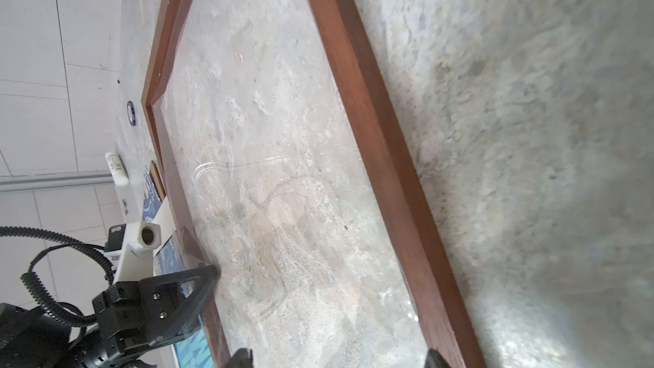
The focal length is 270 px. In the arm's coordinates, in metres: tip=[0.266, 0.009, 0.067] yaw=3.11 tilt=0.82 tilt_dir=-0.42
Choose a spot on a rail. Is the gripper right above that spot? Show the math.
Rail: pixel (385, 159)
Where the gripper would land: (408, 310)
Error right in the image ≈ -0.012 m
Error up in the image ≈ 0.065 m
Image right, in the arm's axes = (cos(yaw), sin(yaw)) = (cos(3.11), sin(3.11)) = (-1.000, 0.032)
Image up, in the arm's axes = (-sin(yaw), cos(yaw)) = (-0.032, -1.000)
Move = error right * image right + error up * image up = -0.012 * (-1.000, 0.032) + 0.065 * (-0.032, -1.000) = (0.010, -0.065) m
Target = tip + move = (0.266, 0.009) + (0.010, -0.065) = (0.276, -0.056) m
Length of the move = sqrt(0.010^2 + (-0.065)^2) = 0.066 m
Lined up (within 0.02 m)? 0.066 >= 0.02, so no
